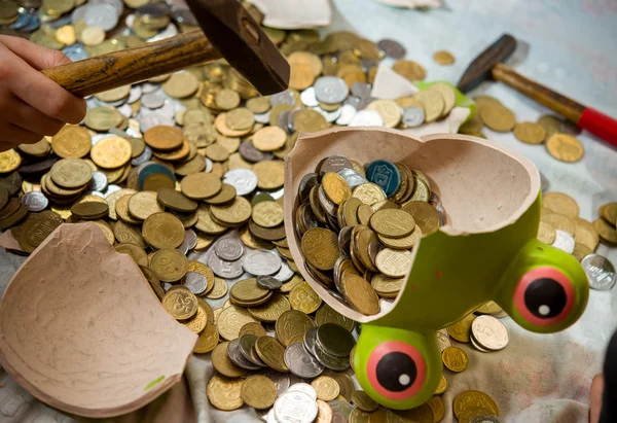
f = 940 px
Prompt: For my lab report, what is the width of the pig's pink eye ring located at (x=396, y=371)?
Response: Around 2.9 centimetres.

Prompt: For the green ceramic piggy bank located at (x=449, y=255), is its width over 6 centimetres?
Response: Yes.

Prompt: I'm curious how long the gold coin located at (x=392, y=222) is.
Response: Around 2.3 centimetres.

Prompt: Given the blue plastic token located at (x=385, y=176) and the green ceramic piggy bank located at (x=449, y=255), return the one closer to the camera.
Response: The green ceramic piggy bank.

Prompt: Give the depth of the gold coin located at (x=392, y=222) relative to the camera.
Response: Around 49.4 centimetres.

